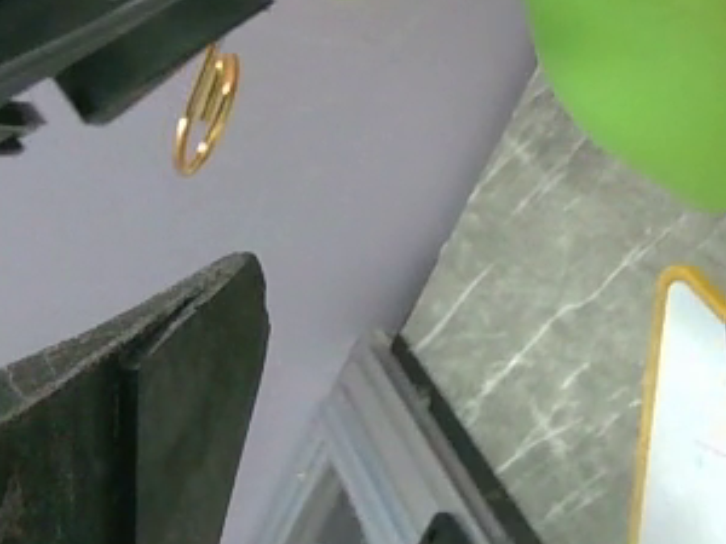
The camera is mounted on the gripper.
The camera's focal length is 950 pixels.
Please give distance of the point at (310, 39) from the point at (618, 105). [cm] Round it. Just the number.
40
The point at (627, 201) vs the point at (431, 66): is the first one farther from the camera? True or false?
false
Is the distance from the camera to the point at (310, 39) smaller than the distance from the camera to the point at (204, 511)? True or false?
false
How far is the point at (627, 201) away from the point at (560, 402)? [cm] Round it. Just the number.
13
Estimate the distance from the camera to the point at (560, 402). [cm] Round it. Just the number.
59
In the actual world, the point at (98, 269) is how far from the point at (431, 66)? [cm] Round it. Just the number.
28
